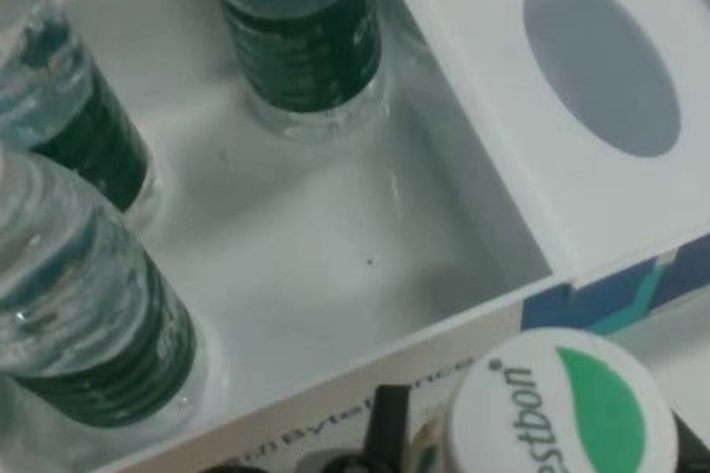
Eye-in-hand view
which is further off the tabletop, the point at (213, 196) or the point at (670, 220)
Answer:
The point at (670, 220) is higher.
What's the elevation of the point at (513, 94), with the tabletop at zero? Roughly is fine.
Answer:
It's 8cm up.
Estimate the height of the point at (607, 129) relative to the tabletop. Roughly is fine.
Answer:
Its height is 7cm.
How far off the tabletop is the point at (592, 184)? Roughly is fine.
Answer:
Its height is 7cm.
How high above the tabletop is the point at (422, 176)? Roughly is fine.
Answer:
It's 0cm up.
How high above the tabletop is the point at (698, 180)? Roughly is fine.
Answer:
It's 7cm up.
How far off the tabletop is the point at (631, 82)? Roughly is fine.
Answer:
Its height is 7cm.
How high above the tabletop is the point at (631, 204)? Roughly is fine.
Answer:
Its height is 7cm.
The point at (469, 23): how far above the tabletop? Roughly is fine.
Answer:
It's 8cm up.
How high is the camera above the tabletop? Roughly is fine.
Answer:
The camera is at 37cm.
